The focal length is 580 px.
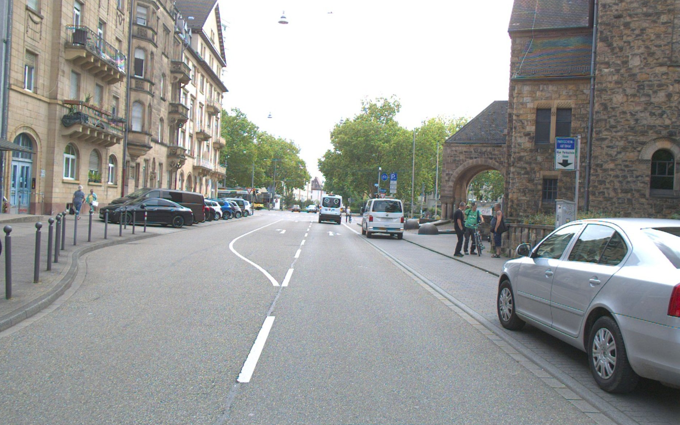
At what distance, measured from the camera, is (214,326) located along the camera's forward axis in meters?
7.15

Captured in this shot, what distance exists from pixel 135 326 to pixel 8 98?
74.3 feet

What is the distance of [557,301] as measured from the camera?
611cm

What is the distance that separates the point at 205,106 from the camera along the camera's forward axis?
222ft

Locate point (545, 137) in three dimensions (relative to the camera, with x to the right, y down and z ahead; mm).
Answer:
(8716, -3049, 24672)

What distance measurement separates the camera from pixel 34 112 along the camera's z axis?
27.7 m

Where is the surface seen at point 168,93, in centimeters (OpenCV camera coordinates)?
(-1503, -994, 5118)

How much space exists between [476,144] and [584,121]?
2414cm

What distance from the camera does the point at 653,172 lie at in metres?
25.8

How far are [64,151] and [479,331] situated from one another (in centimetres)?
2823

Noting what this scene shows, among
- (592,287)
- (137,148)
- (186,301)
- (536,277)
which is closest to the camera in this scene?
(592,287)

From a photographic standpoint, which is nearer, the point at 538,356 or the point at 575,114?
the point at 538,356

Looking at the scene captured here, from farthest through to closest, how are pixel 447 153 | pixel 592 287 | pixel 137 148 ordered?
pixel 447 153, pixel 137 148, pixel 592 287

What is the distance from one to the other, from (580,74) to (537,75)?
1.69m

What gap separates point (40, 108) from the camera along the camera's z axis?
1111 inches

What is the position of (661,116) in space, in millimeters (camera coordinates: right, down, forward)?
(11423, -3268, 20677)

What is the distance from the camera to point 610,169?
69.9 ft

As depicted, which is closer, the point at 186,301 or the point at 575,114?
the point at 186,301

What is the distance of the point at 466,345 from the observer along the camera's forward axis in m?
6.55

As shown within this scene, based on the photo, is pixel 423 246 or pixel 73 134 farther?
pixel 73 134

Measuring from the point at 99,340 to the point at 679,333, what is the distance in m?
5.42

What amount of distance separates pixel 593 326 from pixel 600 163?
1779cm

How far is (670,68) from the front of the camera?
809 inches
